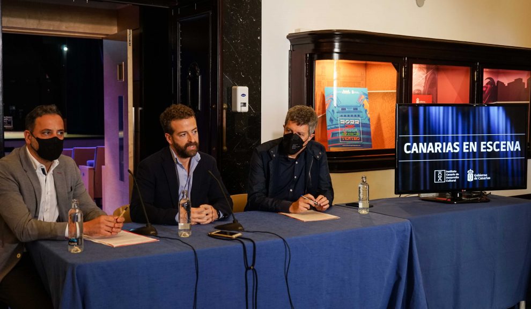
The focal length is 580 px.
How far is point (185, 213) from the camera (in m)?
3.002
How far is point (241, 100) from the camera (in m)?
5.305
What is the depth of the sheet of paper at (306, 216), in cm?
353.7
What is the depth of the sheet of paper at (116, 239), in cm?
283.2
